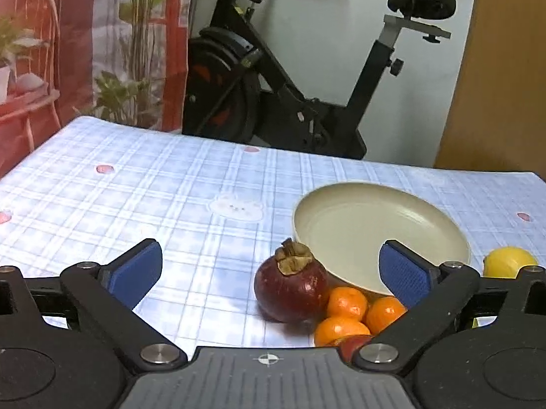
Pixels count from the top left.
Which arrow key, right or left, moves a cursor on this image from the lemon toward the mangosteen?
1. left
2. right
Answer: 1
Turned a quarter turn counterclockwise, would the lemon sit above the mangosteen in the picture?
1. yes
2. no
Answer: 1
